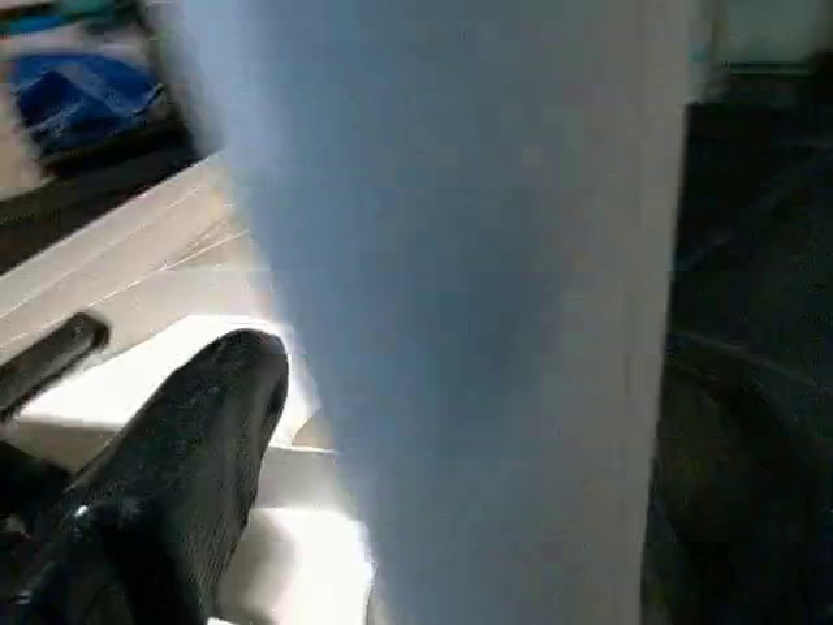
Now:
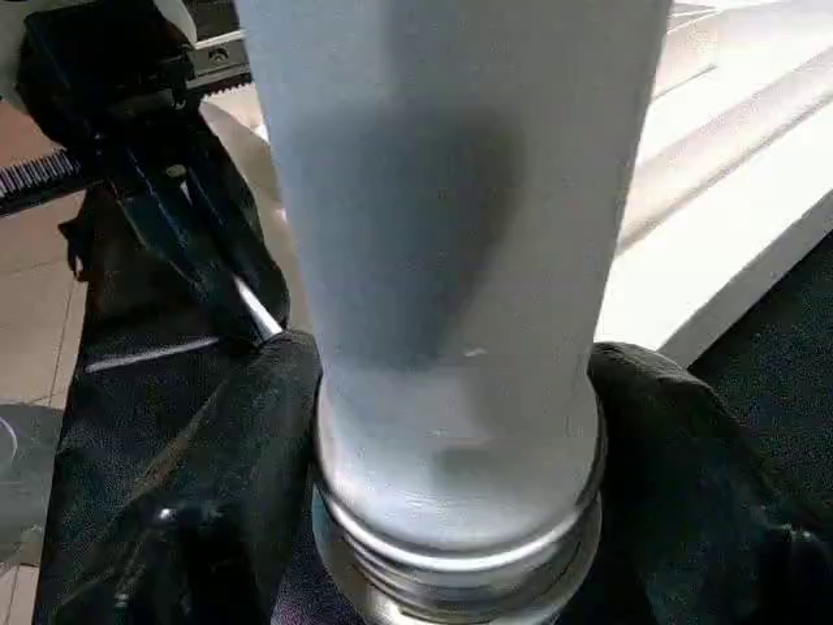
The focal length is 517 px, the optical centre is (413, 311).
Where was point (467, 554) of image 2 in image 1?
out of view
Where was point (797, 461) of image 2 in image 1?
out of view
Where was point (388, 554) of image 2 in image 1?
out of view
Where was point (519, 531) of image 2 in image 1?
out of view
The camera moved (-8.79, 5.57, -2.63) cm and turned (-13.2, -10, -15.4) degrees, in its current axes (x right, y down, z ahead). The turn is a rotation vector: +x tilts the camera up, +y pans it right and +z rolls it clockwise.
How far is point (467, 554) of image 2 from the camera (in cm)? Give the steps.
Same point in image 1: out of view, so can't triangulate
Estimated depth: about 7.6 cm
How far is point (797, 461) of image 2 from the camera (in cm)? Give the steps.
Same point in image 1: out of view, so can't triangulate
Estimated depth: about 16.5 cm
